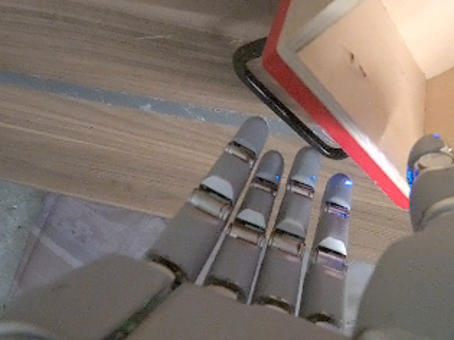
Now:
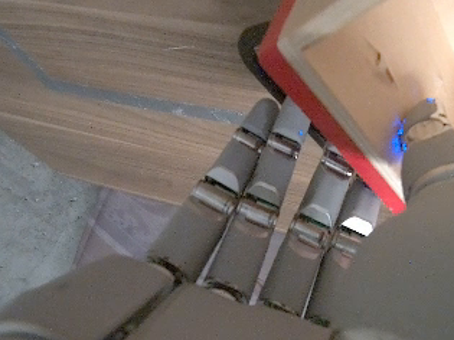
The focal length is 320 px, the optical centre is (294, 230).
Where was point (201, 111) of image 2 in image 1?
[172, 107]
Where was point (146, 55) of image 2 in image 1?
[114, 44]
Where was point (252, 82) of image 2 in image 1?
[231, 78]
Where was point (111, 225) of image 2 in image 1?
[61, 234]
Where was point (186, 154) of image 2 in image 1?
[152, 155]
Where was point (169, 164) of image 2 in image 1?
[131, 166]
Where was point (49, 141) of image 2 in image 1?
out of view
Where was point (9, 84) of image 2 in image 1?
out of view
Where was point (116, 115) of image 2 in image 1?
[72, 111]
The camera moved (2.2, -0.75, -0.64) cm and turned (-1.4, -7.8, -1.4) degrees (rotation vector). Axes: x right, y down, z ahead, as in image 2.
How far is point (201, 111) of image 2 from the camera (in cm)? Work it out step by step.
In image 1: (172, 107)
Lens distortion: small, but non-square pixels can throw off triangulation
Depth by eye: about 31.5 cm
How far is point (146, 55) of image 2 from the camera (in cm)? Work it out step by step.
In image 1: (114, 44)
Lens distortion: small, but non-square pixels can throw off triangulation
Depth by eye: about 27.0 cm
